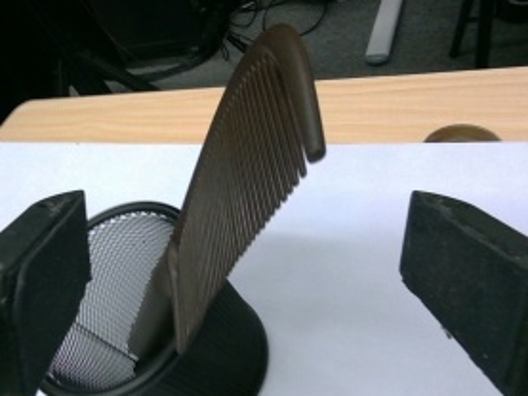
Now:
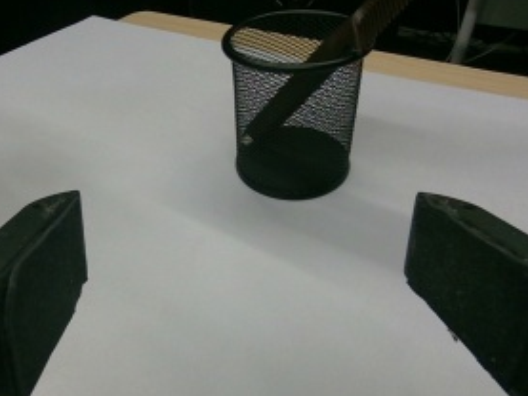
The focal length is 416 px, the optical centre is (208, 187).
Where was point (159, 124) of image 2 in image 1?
hidden
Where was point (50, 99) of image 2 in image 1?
out of view
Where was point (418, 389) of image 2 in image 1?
out of view
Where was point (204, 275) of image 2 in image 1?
out of view
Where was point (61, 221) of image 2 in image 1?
on the gripper
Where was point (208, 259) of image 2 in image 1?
out of view
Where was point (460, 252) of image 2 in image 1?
on the gripper
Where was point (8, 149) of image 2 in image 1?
out of view
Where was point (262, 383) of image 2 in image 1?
out of view
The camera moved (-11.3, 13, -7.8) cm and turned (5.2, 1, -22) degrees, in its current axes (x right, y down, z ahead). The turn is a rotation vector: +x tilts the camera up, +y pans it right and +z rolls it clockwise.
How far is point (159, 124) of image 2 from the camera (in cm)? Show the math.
Same point in image 1: hidden, so can't triangulate
Estimated depth ≈ 37.0 cm
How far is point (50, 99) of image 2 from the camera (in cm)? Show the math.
Same point in image 1: out of view, so can't triangulate
Estimated depth ≈ 42.3 cm
